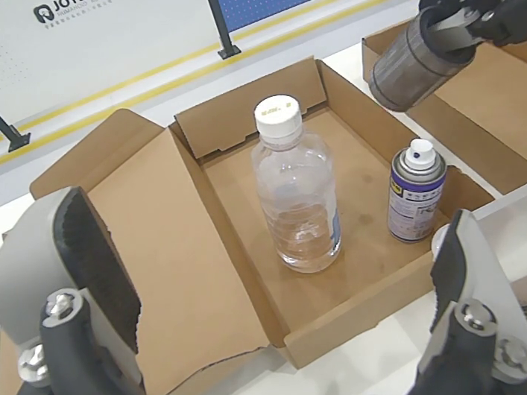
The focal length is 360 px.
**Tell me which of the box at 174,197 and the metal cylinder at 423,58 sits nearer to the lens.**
The metal cylinder, I think.

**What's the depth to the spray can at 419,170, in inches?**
Around 11.1 inches.

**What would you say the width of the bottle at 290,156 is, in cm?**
Probably around 5.8 centimetres.

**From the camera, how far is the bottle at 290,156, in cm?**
I'd say 25.1 centimetres.

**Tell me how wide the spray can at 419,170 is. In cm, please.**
That'd be about 4.0 centimetres.

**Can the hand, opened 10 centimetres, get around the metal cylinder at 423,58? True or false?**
True.

